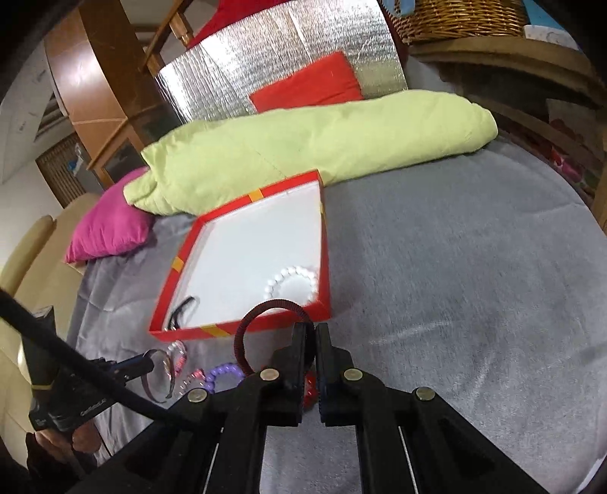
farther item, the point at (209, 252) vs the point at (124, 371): The point at (209, 252).
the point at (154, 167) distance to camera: 444 mm.
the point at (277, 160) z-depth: 390 mm.
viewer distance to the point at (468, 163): 297 mm.
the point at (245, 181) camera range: 417 mm.
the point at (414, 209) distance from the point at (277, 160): 254 mm.
